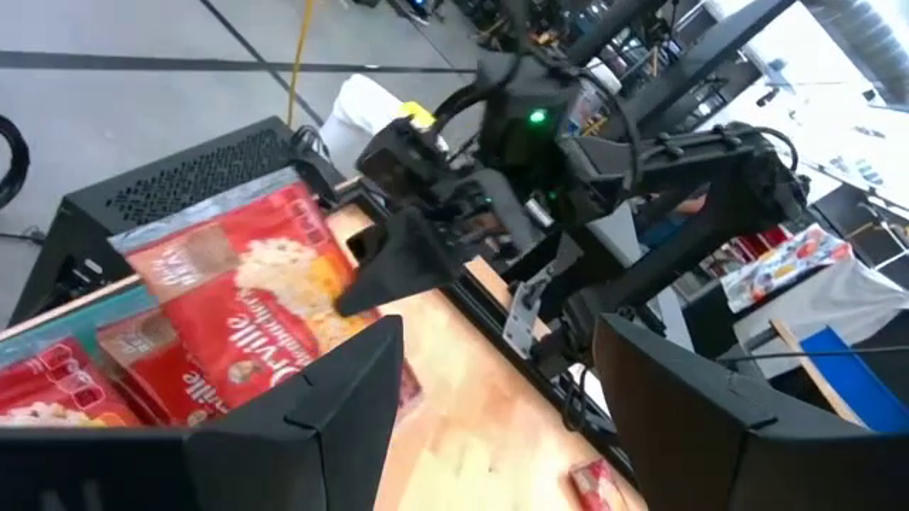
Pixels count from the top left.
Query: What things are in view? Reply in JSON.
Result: ["black robot arm", "red Orville popcorn bags", "dark gripper fingers", "wooden work surface", "black perforated box", "white bin", "yellow cord", "black cables", "blue panel", "grey floor"]
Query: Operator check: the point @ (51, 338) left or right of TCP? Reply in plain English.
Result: With the gripper as reference, the point @ (51, 338) sits to the left.
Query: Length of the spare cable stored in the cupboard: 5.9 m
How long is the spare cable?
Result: The spare cable is 5.9 m long.
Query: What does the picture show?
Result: A black robot arm gripping a red popcorn bag above a wooden table in a workshop, seen from between another gripper's dark fingers.
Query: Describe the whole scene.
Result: A black robot arm holds a red Orville popcorn bag over a light wooden work surface, with more red bags at the lower left. Dark gripper fingers frame the bottom of the view. Behind the table are a grey floor, a black perforated box, a white bin and a cluttered workshop area.
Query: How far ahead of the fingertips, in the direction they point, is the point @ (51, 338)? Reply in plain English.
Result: Ignoring sideways offset, the point @ (51, 338) is ahead of the fingertips along the tool axis by 11.4 cm.
